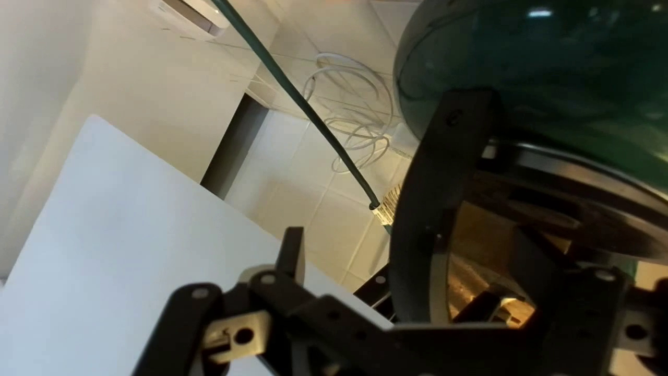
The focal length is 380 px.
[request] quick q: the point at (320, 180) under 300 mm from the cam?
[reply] No
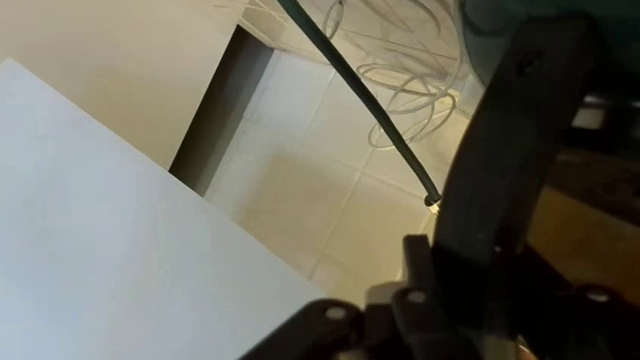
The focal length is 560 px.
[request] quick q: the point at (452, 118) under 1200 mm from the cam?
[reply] Yes
